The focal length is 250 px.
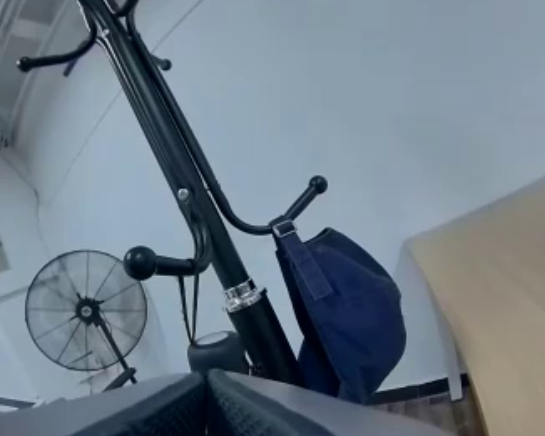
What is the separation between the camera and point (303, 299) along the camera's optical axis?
9.45 inches

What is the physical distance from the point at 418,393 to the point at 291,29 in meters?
1.67

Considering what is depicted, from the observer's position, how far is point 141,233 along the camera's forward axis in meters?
1.44

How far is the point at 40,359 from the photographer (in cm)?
140.6

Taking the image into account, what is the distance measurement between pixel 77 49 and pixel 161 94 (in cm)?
16.4

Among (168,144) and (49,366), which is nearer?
(168,144)

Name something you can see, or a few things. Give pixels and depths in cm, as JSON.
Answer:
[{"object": "dark blue bag", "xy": [343, 308], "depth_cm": 23.7}]

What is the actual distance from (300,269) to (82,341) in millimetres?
1787

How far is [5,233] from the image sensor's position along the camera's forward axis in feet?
5.01

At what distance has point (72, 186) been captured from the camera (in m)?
1.63

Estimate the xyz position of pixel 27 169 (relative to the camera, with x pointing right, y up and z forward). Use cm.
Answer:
(-249.3, 60.2, 188.9)

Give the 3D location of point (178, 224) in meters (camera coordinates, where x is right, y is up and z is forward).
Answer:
(-0.516, -0.032, 1.341)

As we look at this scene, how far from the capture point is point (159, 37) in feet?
4.05

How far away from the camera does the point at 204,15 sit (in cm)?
114.3

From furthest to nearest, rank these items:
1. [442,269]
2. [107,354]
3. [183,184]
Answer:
[107,354] → [442,269] → [183,184]

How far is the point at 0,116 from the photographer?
1.55 meters

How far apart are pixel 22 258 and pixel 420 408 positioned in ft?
10.07

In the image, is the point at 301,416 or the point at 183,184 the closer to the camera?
the point at 301,416
